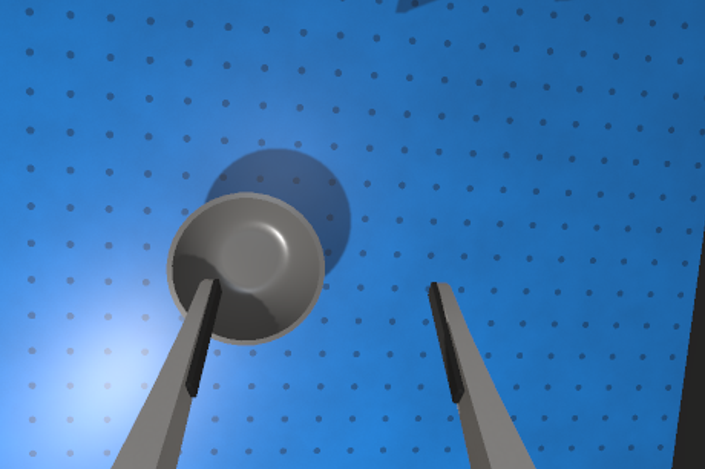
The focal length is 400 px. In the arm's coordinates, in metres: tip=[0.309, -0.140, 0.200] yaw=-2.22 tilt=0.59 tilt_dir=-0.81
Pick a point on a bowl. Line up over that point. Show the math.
Bowl: at (249, 265)
Going straight down, the gripper lands at: (305, 223)
Offset right in the image ≈ -0.034 m
Offset up in the image ≈ -0.031 m
Image right, in the arm's axes = (cos(yaw), sin(yaw)) = (cos(-2.22), sin(-2.22)) = (-0.605, -0.797)
Image up, in the arm's axes = (-sin(yaw), cos(yaw)) = (0.797, -0.605)
Move = offset right × image right + offset up × image up = -0.034 × (-0.605, -0.797) + (-0.031) × (0.797, -0.605) = (-0.004, 0.046) m
Goal = tip + move = (0.309, -0.140) + (-0.004, 0.046) = (0.305, -0.094) m
Length of the move = √((-0.004)² + 0.046²) = 0.046 m
Lined up already (within 0.02 m)? 0.046 ≥ 0.02, so no
